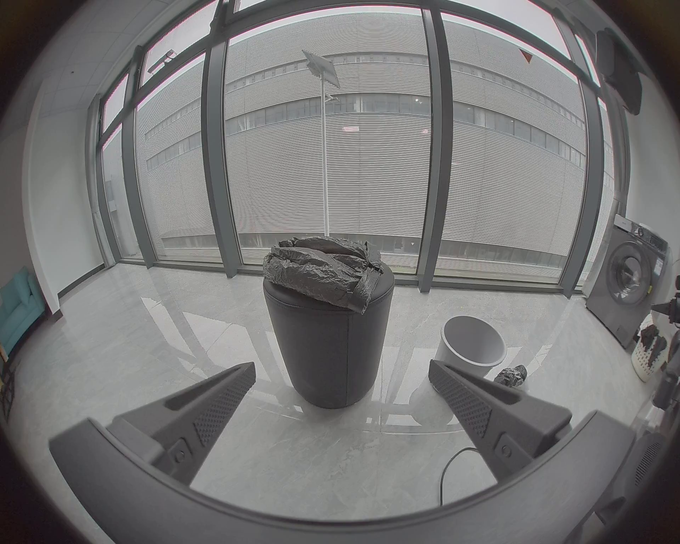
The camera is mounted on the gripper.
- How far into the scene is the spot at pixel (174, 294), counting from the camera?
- 1115 millimetres
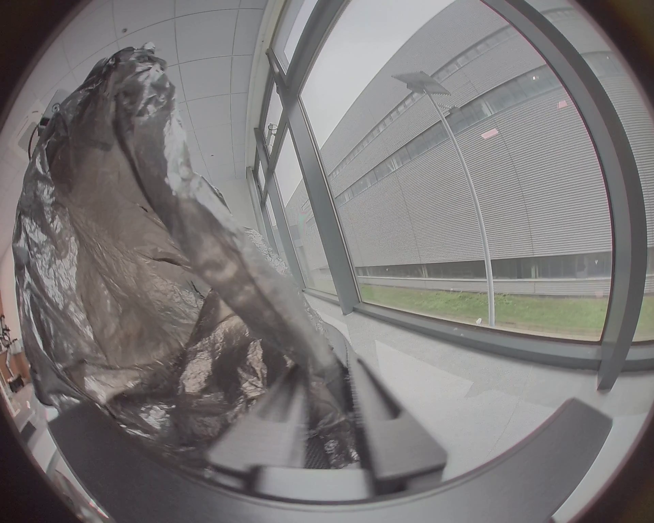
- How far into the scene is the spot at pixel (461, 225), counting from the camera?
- 550 millimetres
